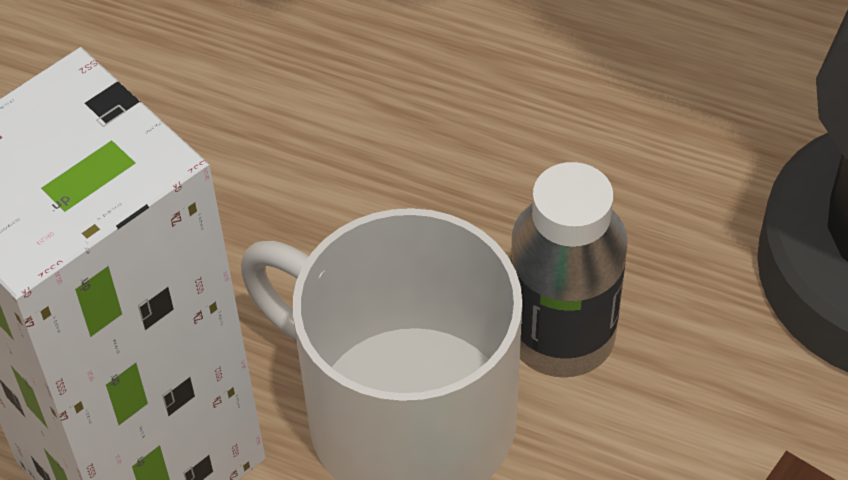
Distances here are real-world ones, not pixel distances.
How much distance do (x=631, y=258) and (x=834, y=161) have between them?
95 mm

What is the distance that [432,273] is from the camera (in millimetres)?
716

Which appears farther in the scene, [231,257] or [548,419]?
[231,257]

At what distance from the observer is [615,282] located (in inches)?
27.51

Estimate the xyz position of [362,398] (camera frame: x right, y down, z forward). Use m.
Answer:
(-0.022, 0.057, 0.643)

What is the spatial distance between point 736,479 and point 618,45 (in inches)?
9.10

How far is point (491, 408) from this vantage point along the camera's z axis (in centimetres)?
66.9

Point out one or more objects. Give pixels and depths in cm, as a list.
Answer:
- bottle (569, 271): 68.3 cm

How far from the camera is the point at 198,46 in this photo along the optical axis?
85.0 cm

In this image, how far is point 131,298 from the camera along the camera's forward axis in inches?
22.81

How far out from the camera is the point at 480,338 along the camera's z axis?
0.735m

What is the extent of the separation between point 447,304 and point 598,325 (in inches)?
2.46

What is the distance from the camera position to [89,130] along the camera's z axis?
1.875 feet

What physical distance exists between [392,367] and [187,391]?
0.398 ft

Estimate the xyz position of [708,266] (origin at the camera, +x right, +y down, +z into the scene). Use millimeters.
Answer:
(122, 11, 771)

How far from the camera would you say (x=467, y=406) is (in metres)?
0.654

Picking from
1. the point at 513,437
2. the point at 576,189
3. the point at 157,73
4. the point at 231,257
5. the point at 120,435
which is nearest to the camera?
the point at 120,435

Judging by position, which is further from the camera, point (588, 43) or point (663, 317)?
point (588, 43)
